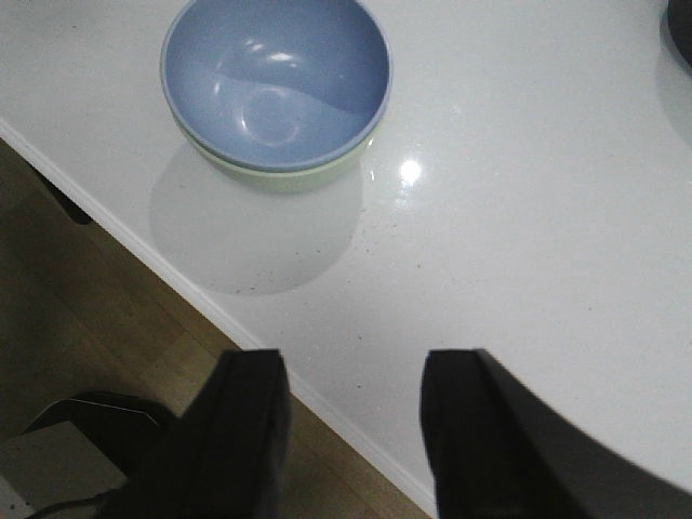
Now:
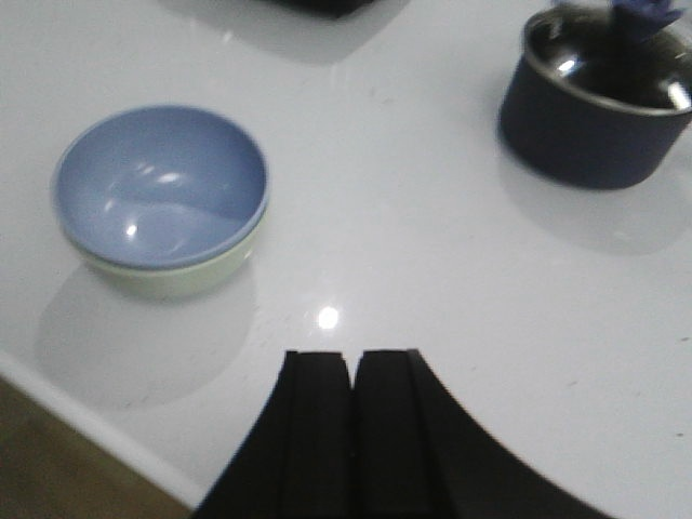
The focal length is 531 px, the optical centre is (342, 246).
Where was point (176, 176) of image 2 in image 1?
[288, 57]
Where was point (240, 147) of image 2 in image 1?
[362, 30]
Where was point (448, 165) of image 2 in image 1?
[593, 60]
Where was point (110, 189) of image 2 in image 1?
[219, 68]
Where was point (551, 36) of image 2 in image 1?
out of view
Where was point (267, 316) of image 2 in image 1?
[373, 221]
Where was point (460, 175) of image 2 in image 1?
[605, 74]
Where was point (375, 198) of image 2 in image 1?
[502, 95]
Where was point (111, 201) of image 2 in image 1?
[220, 82]
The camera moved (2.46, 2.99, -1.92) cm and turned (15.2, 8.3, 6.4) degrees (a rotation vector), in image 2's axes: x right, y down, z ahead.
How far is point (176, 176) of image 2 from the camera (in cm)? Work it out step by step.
Match in image 1: (288, 57)
Lens distortion: small
With the camera's turn undone = (288, 57) rotated by (-15.2, -8.3, -6.4) degrees = (201, 213)
Parallax in y = 213 − 176 = 37 px
Pixels from centre = 213 − 246 = -33 px
Depth = (focal length × move down − pixels from centre × move ahead) / parallax = (531 × 2.99 − (-33) × (-1.92)) / 37 = (1587.69 − 63.36) / 37 = 1524.33 / 37 = 41.2 cm
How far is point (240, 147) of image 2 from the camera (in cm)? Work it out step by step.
Match in image 1: (362, 30)
Lens distortion: small
With the camera's turn undone = (362, 30) rotated by (-15.2, -8.3, -6.4) degrees = (271, 184)
Parallax in y = 184 − 147 = 37 px
Pixels from centre = 184 − 246 = -62 px
Depth = (focal length × move down − pixels from centre × move ahead) / parallax = (531 × 2.99 − (-62) × (-1.92)) / 37 = (1587.69 − 119.04) / 37 = 1468.65 / 37 = 39.7 cm
